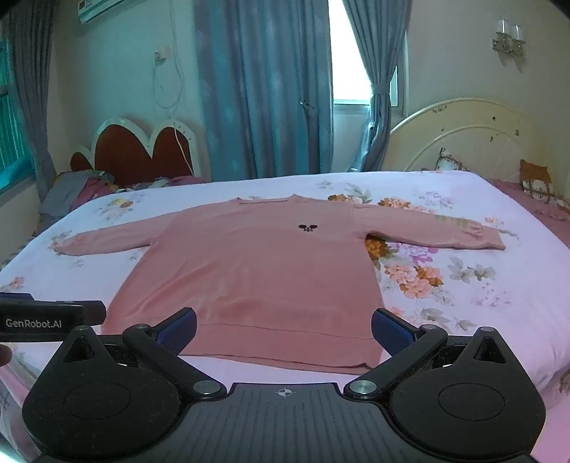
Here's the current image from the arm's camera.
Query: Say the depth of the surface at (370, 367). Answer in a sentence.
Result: Its depth is about 0.31 m.
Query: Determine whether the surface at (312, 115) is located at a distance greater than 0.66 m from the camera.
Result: yes
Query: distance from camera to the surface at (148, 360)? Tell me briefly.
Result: Roughly 0.07 m from the viewpoint.
